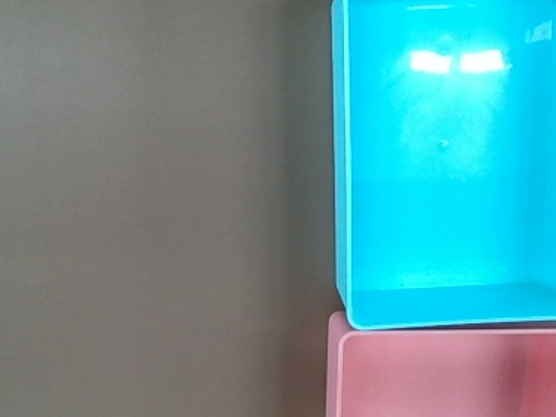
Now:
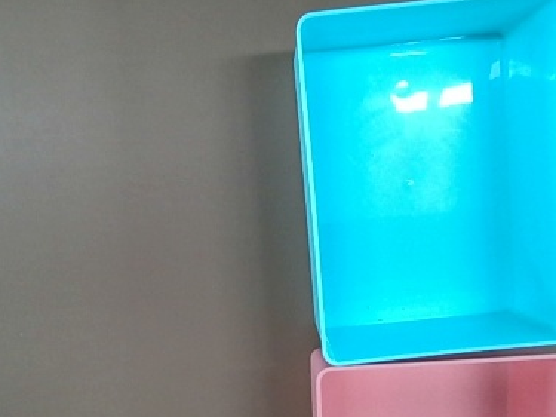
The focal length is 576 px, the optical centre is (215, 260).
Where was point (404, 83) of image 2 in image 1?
[447, 37]
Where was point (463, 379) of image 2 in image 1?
[485, 349]
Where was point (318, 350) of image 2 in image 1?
[339, 313]
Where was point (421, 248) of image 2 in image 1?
[451, 213]
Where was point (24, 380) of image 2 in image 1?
[33, 331]
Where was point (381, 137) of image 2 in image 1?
[419, 93]
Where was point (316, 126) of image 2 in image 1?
[351, 79]
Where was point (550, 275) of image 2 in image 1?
out of view
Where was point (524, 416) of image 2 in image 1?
[543, 389]
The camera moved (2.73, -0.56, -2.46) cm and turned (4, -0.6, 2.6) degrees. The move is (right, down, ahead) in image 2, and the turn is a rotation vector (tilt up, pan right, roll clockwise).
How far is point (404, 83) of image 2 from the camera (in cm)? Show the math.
Match in image 1: (447, 37)
Lens distortion: small
With the camera's turn undone = (447, 37) rotated by (-4, 0.6, -2.6) degrees = (439, 71)
Parallax in x = 439 - 404 = 35 px
Pixels from centre = 439 - 215 = 224 px
Depth = (focal length · move right - pixels from centre · move ahead) / parallax = (576 · 2.73 - 224 · (-2.46)) / 35 = (1572.48 - (-551.04)) / 35 = 2123.52 / 35 = 60.7 cm
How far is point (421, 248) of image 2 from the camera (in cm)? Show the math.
Match in image 1: (451, 213)
Lens distortion: small
With the camera's turn undone = (451, 213) rotated by (-4, 0.6, -2.6) degrees = (456, 242)
Parallax in x = 456 - 421 = 35 px
Pixels from centre = 456 - 215 = 241 px
Depth = (focal length · move right - pixels from centre · move ahead) / parallax = (576 · 2.73 - 241 · (-2.46)) / 35 = (1572.48 - (-592.86)) / 35 = 2165.34 / 35 = 61.9 cm
